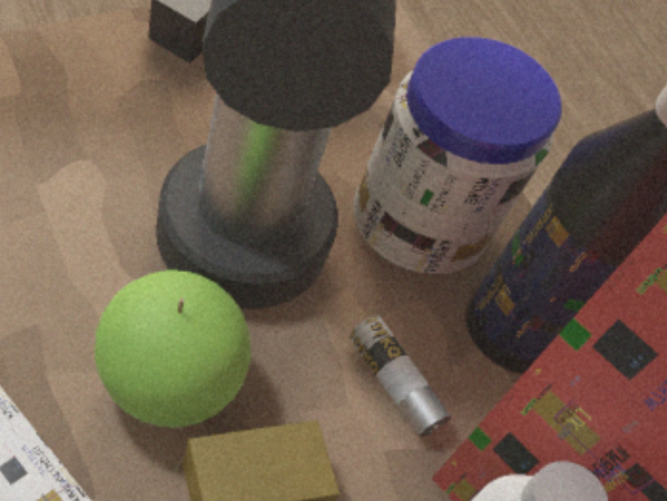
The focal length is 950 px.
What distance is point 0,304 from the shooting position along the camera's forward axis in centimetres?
52.2

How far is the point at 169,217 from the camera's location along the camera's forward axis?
1.776 feet

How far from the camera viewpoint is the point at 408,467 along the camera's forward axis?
0.524 meters

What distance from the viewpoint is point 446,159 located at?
1.721ft

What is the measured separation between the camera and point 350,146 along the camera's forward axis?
0.651m

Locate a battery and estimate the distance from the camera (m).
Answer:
[400,377], 0.533 m
